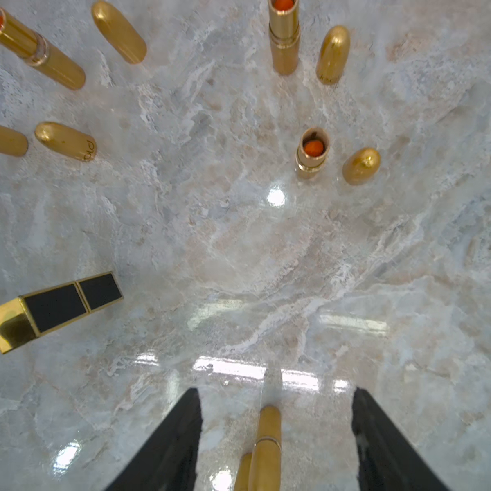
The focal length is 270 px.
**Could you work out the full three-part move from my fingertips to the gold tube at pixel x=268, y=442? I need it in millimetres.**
left: 9; down: 103; forward: 46

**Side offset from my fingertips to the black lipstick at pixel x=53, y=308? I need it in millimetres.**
left: 131

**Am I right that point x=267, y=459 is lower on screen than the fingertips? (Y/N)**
Y

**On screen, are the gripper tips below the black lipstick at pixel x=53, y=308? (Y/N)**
Y

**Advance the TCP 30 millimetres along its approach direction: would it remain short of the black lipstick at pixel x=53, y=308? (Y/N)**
Y

